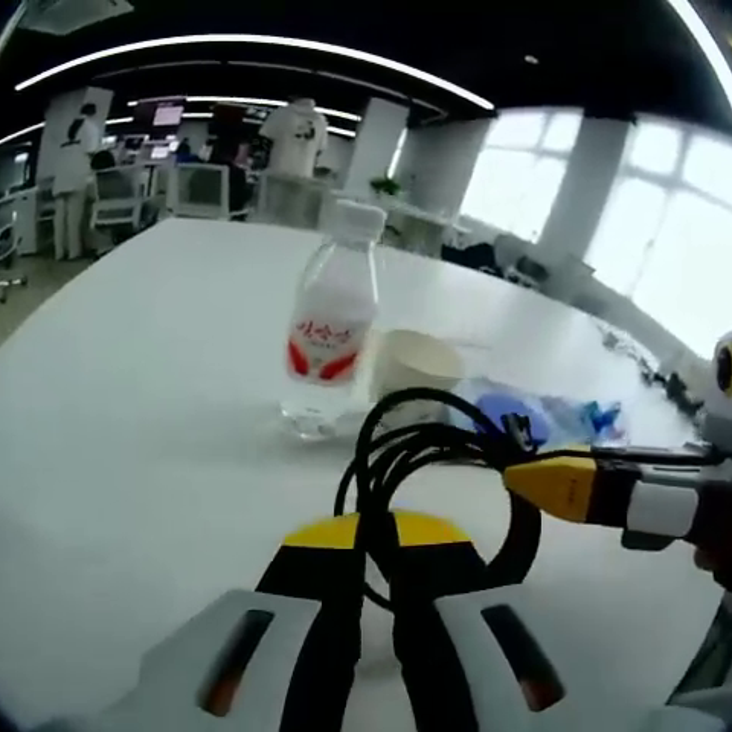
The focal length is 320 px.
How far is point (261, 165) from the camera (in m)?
2.082
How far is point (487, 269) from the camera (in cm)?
236.6
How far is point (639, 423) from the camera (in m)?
0.484
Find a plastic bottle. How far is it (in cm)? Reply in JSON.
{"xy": [336, 308], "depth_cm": 19.0}
